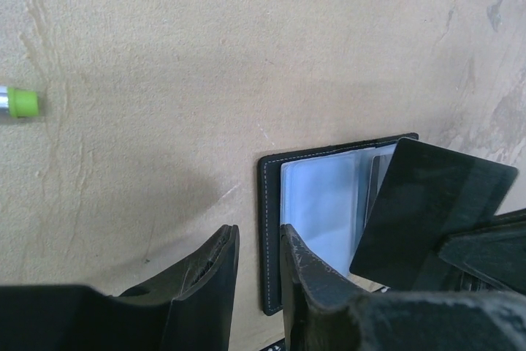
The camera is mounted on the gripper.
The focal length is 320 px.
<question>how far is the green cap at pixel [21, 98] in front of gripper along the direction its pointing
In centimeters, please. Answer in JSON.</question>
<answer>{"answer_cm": 0.9}</answer>
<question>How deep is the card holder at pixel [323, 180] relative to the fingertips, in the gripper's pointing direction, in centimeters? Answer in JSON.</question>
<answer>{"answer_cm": 5.2}</answer>
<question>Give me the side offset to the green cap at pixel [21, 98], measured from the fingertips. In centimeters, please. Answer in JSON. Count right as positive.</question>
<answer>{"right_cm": -7.8}</answer>
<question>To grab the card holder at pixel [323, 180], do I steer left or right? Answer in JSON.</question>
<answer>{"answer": "right"}</answer>
